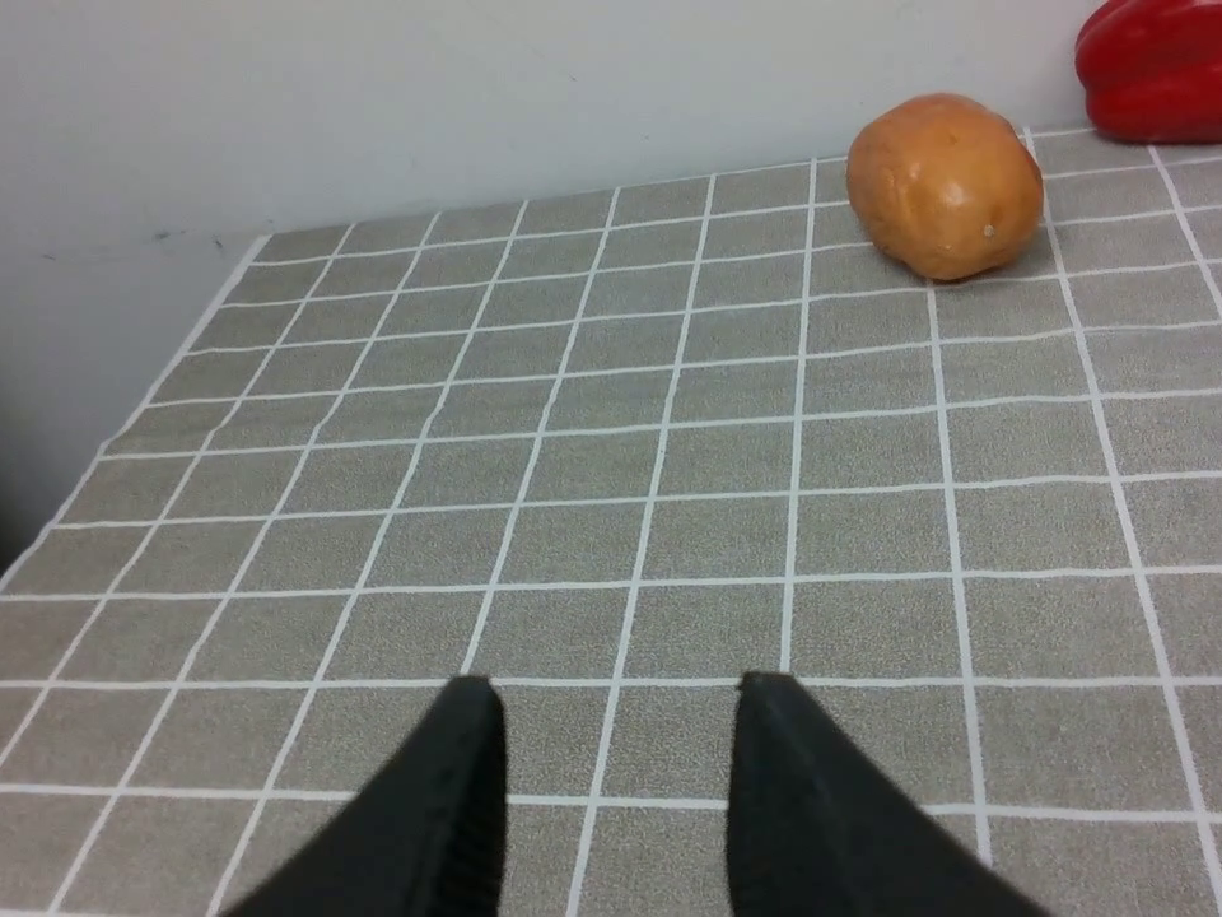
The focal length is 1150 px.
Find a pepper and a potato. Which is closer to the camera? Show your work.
Pepper: at (1192, 65), depth ≈ 44.4 cm
Potato: at (945, 184), depth ≈ 40.2 cm
Compare the depths: 40.2 < 44.4
Closer: potato
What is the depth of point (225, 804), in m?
0.32
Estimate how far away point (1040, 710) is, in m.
0.29
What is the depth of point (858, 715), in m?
0.29
